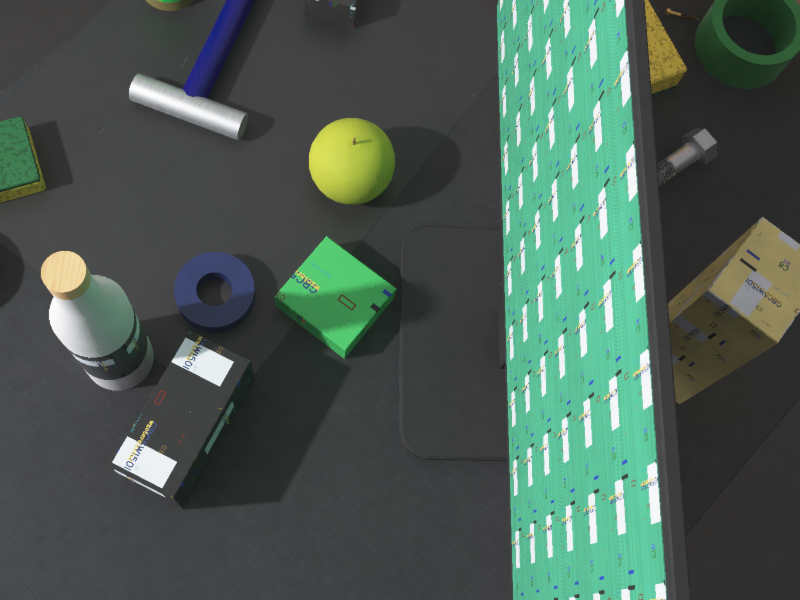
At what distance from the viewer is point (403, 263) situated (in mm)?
976

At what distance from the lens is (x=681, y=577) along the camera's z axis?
46.3 centimetres

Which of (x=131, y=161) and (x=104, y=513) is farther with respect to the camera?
(x=131, y=161)

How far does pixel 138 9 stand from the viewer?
1043 millimetres

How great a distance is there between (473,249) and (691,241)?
0.710 ft

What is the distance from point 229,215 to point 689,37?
1.672 feet

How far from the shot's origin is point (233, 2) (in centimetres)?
102.6

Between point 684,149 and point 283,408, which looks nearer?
point 283,408

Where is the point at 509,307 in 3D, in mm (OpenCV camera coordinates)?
(90, 6, 862)

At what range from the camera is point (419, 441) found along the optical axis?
0.926 m

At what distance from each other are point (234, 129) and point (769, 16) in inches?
22.11

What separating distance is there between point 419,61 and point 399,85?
0.034m

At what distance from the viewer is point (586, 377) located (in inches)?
24.22

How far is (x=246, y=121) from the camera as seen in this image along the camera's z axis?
100.7 cm

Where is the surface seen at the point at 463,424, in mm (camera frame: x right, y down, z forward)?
(56, 111, 934)

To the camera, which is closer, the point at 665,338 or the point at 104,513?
the point at 665,338

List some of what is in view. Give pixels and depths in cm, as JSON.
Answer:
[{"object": "box", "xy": [335, 297], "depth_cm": 93.9}, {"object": "bolt", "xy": [689, 153], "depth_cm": 102.1}]

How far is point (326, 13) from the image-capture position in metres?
1.043
